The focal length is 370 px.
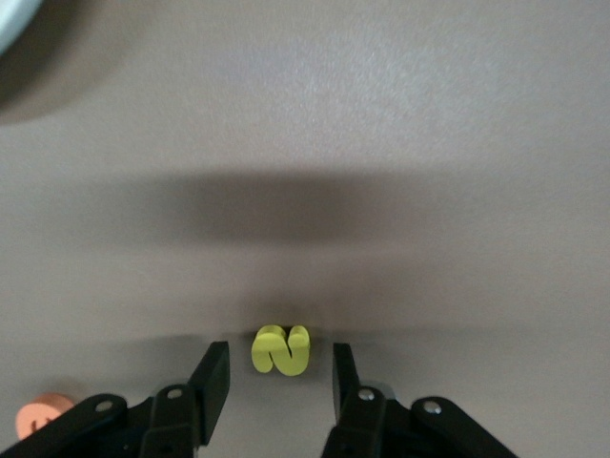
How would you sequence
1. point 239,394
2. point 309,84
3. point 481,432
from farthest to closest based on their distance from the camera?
point 239,394
point 309,84
point 481,432

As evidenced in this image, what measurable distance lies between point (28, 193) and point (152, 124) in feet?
0.212

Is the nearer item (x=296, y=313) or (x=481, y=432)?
(x=481, y=432)

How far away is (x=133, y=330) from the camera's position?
0.550 ft

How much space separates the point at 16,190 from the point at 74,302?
5.5 cm

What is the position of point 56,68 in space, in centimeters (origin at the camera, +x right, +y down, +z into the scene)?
(-10.0, -6.5, 14.6)

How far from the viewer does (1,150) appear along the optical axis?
15.4cm

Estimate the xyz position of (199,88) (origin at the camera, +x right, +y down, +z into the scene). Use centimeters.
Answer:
(-4.2, -5.6, 14.4)

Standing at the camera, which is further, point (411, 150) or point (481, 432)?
point (411, 150)

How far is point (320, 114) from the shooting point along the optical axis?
0.470 ft

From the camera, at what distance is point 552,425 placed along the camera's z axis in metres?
0.164

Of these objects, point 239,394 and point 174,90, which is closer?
point 174,90

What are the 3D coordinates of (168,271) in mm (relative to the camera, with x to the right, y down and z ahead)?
(-61, 18, 161)

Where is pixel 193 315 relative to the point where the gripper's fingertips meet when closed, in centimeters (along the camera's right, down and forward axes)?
(-4.0, -2.2, 0.0)

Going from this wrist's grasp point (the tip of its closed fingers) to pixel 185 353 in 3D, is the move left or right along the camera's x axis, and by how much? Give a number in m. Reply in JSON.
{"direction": "left", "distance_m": 0.045}

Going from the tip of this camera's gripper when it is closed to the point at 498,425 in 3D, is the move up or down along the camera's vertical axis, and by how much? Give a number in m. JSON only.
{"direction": "down", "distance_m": 0.028}

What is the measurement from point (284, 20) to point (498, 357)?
164 millimetres

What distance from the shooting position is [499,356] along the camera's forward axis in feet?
0.521

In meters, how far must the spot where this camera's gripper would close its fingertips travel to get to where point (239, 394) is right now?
0.027

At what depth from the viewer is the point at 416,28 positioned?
135 mm

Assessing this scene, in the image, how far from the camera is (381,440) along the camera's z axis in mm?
95

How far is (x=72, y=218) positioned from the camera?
159 mm

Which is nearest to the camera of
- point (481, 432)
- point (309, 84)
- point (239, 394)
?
point (481, 432)

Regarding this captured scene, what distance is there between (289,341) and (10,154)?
14.2 centimetres

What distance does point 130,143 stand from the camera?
15.0cm

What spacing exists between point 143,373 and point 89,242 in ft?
0.215

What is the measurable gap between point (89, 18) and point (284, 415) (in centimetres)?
18.7
